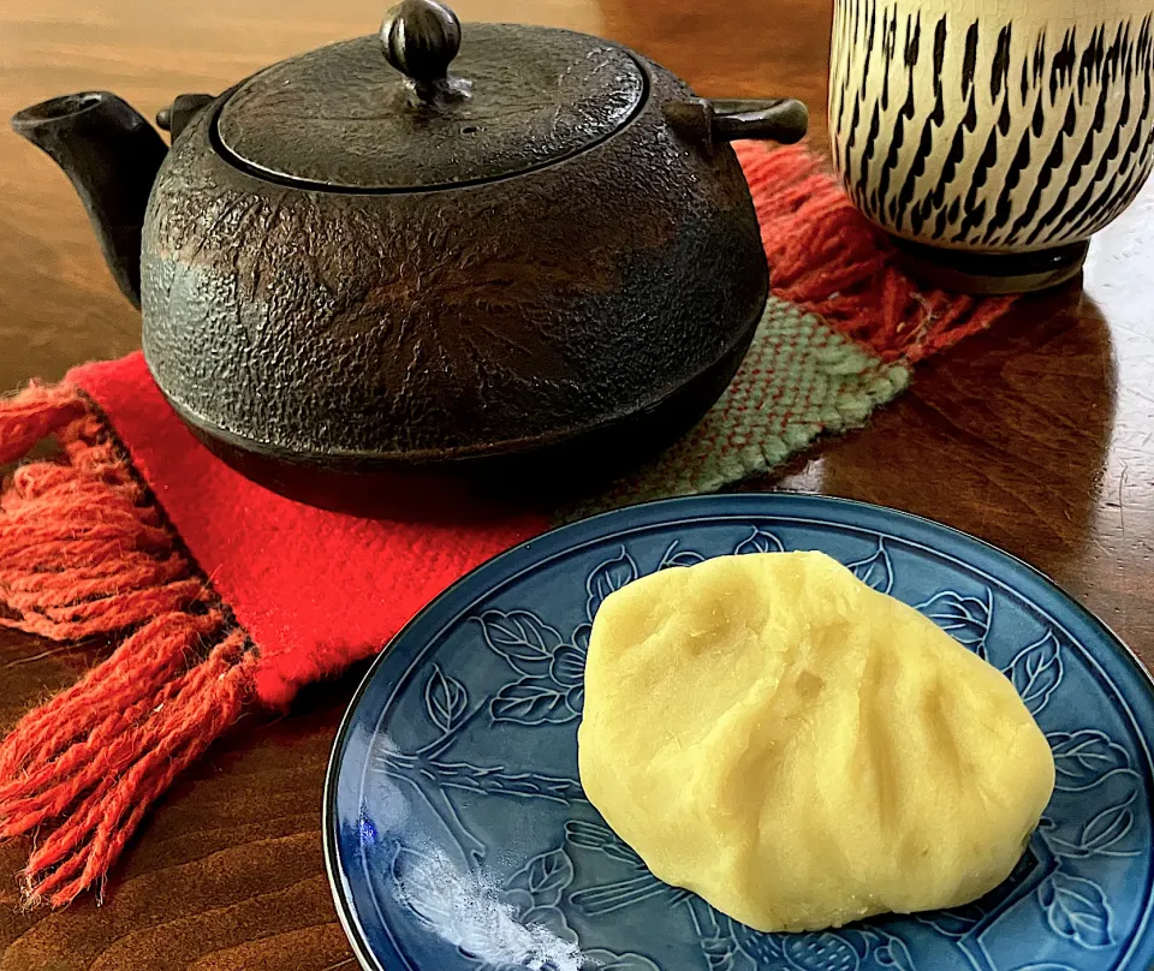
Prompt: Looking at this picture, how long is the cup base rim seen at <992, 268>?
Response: 4.6 cm

